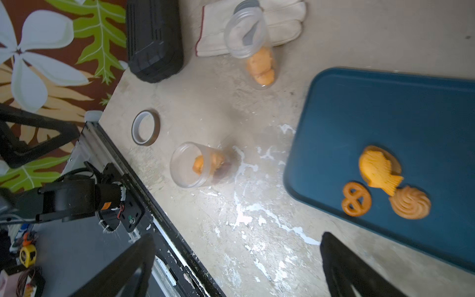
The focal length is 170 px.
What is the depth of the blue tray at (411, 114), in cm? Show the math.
Actual size ≈ 22.4 cm
Edges: (378, 233), (393, 73)
Size in the image = √((393 − 378)² + (233 − 73)²) = 161 px
Depth = focal length × actual size ÷ size in the image = 170 × 22.4 ÷ 161 = 23.7 cm
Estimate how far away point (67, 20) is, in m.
0.427
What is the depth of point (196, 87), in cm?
41.2
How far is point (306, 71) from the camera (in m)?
0.314
